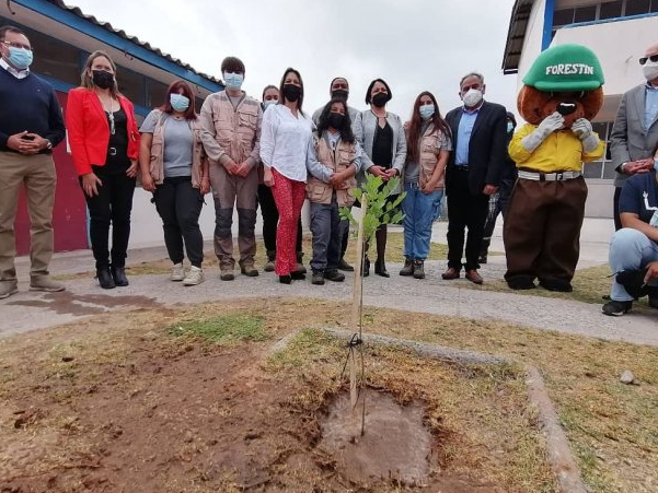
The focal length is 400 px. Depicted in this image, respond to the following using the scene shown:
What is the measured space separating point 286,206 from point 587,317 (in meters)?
2.67

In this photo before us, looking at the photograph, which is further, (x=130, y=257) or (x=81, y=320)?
(x=130, y=257)

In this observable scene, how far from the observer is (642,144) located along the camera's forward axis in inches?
139

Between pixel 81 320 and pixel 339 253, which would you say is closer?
pixel 81 320

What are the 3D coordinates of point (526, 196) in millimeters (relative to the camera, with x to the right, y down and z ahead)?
(1860, -477, 3784)

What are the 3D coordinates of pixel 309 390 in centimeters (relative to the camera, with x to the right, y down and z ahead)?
(-9, 65, 179)

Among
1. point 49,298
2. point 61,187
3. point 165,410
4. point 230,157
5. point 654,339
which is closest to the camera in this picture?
point 165,410

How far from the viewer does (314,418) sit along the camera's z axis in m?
1.62

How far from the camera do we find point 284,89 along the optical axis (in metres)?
3.88

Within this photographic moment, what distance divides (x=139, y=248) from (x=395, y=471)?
250 inches

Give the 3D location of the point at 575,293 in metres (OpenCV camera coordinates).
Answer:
(2.37, 0.45, 3.87)

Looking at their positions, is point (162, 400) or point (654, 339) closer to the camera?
point (162, 400)

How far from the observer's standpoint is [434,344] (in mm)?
2269

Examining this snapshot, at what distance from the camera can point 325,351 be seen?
2.16m

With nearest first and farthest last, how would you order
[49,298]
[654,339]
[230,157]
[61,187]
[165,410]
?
[165,410] < [654,339] < [49,298] < [230,157] < [61,187]

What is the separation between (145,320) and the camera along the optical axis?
2.66 meters

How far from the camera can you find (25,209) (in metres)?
5.16

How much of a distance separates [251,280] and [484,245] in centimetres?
355

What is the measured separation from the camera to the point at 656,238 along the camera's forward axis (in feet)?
10.1

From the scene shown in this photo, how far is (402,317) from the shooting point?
9.28 ft

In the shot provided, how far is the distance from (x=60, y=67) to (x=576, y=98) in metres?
6.50

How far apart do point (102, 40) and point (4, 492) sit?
19.3 ft

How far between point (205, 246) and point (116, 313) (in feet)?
15.1
